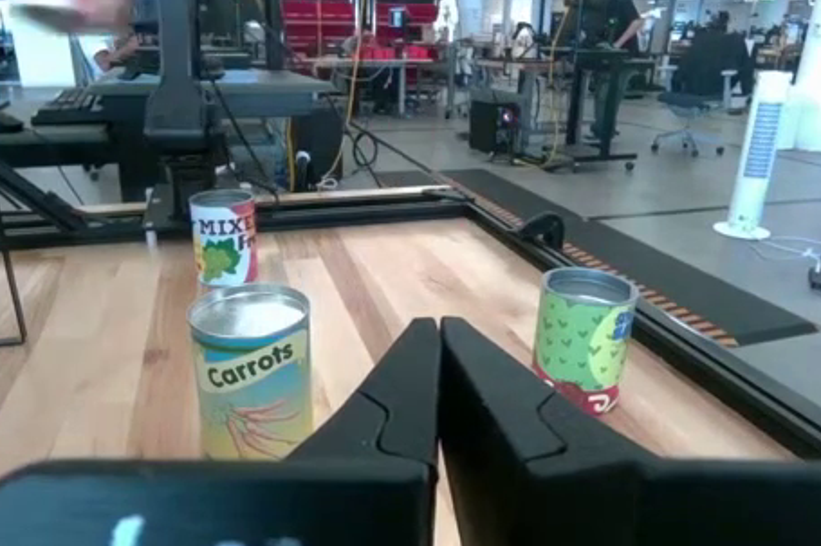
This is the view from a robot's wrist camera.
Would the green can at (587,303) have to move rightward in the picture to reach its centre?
no
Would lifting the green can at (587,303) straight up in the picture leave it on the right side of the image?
yes
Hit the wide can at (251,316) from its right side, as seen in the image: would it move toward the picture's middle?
no
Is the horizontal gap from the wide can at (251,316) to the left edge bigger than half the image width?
no
